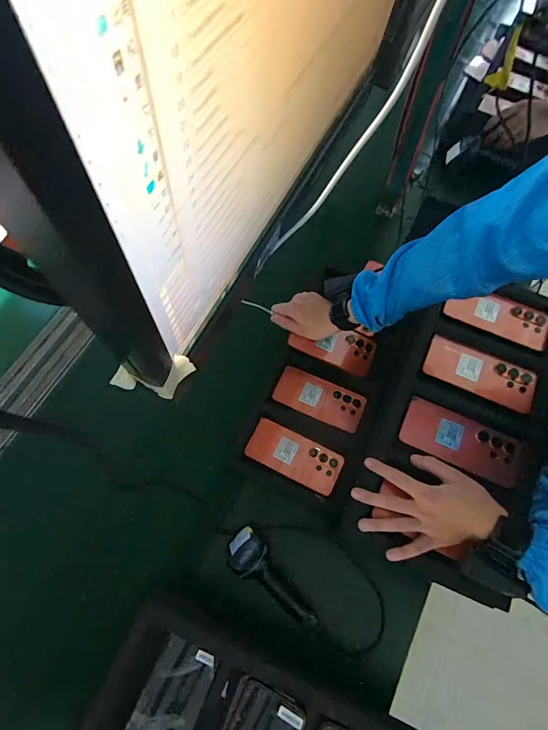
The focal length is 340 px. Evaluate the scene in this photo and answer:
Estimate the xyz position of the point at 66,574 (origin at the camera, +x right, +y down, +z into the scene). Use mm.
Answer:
(-289, 295, 462)

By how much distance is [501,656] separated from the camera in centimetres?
115.2

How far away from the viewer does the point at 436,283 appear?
1.404 ft

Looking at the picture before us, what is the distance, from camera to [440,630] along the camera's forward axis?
123.8 centimetres

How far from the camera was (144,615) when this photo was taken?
0.45m

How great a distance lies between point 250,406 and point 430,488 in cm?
33.1

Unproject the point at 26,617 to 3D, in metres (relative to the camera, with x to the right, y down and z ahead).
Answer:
(-0.312, 0.321, 0.414)

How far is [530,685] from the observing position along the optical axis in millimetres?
1082

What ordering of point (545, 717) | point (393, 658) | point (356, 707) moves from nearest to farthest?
point (356, 707) → point (393, 658) → point (545, 717)

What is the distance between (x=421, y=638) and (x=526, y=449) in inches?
48.50

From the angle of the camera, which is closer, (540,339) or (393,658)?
(393,658)

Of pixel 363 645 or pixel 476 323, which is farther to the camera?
pixel 476 323

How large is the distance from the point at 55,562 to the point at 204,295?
19.31 inches

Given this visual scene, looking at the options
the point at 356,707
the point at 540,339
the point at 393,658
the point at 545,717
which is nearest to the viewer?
the point at 356,707

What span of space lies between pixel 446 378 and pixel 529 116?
676mm

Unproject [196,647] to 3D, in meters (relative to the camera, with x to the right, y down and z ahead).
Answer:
(-0.103, 0.379, 0.431)

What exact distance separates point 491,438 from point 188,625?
20.03 inches

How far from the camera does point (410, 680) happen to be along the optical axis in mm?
1150

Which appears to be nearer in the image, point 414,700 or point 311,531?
point 311,531

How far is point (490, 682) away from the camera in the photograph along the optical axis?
3.685ft

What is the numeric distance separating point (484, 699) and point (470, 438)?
1.30 metres

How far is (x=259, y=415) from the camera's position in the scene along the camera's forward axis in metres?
0.64

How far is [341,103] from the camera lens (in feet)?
0.92
